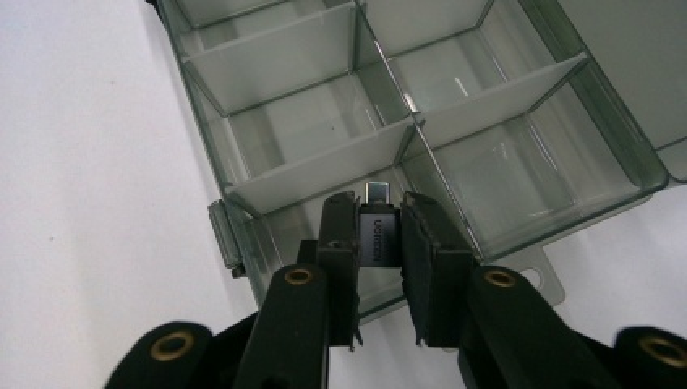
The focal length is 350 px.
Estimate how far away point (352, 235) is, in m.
0.08
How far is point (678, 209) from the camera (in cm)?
14.7
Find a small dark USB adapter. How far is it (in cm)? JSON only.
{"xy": [378, 214], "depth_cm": 9.1}
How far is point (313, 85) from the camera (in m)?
0.16
